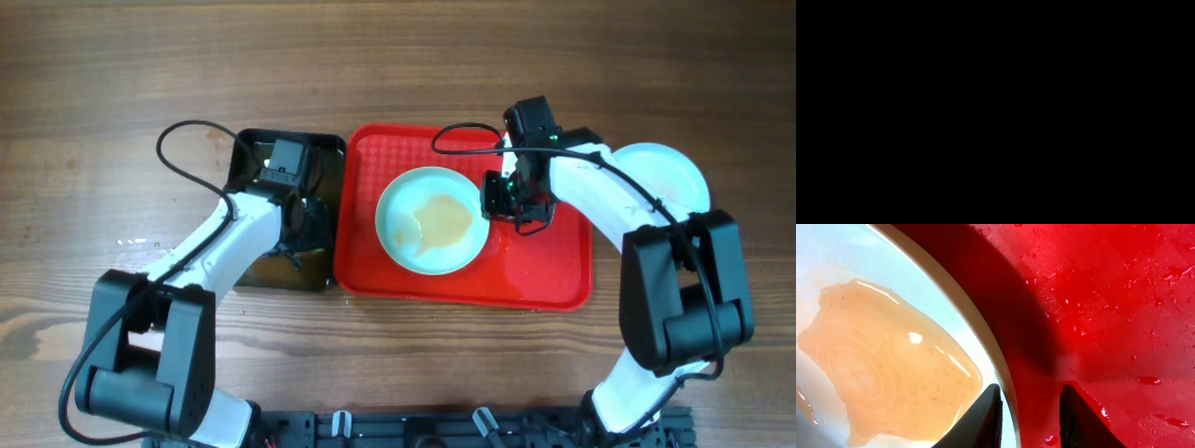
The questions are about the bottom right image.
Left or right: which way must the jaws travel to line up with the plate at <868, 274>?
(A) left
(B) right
A
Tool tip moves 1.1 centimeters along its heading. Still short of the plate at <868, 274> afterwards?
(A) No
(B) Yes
B
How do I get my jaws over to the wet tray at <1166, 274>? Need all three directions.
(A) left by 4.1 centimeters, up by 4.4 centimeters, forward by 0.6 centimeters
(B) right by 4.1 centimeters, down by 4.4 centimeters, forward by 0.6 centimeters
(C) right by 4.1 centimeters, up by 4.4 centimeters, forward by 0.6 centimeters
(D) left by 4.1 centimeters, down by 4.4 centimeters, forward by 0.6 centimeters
C
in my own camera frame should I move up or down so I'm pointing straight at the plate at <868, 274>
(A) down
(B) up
B
